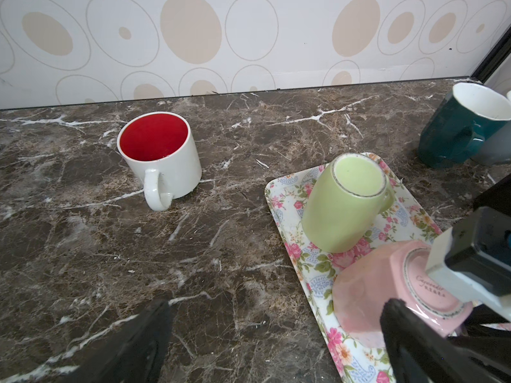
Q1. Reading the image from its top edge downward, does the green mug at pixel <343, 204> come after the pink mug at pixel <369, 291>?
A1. No

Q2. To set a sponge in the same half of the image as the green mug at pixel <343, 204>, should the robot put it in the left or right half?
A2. Right

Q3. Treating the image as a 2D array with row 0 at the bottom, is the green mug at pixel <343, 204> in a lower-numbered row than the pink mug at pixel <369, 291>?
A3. No

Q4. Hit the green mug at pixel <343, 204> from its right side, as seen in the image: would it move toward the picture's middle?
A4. Yes

